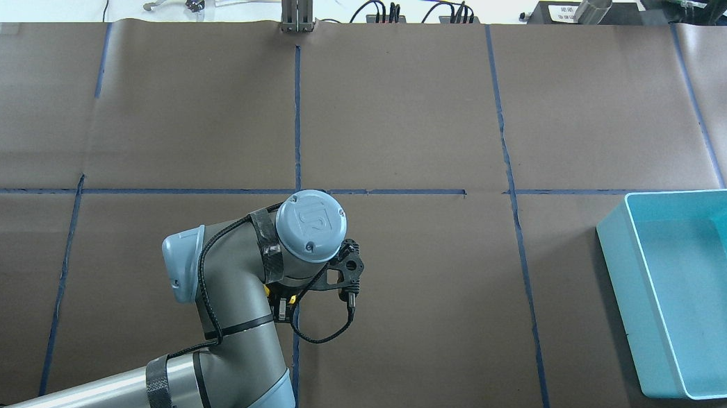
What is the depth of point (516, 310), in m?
0.82
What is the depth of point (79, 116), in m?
0.95
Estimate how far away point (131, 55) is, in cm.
99.2
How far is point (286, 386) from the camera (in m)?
0.51
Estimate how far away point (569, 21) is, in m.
1.06
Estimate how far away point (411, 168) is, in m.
0.92
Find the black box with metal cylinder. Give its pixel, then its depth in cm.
(562, 12), 109.9 cm
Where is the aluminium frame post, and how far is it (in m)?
(296, 16), 0.992 m
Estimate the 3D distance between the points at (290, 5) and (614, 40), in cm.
68.5
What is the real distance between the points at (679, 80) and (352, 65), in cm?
67.0
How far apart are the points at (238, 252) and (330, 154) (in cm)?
48.3
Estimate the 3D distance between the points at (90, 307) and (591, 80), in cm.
105.5
